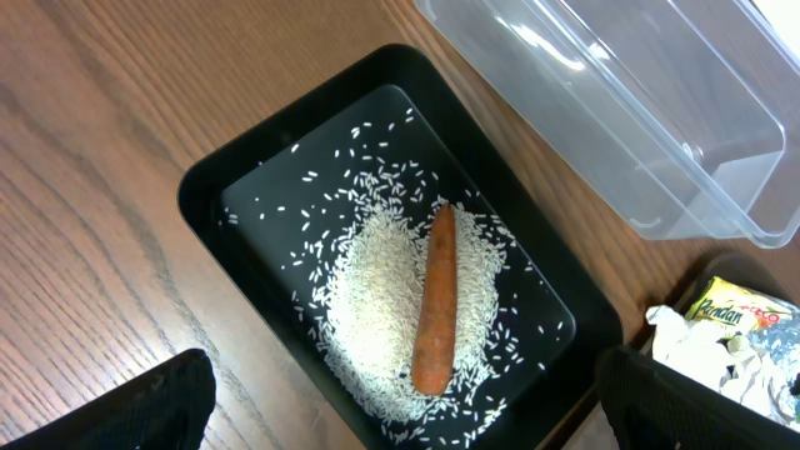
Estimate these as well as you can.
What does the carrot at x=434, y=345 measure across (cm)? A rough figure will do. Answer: 2 cm
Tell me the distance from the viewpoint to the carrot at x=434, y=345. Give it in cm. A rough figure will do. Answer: 26 cm
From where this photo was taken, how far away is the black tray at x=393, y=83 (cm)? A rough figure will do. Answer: 30 cm
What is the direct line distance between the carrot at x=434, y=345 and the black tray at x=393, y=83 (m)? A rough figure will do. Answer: 0.19 m
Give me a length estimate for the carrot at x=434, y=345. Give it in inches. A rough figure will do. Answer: 5 in
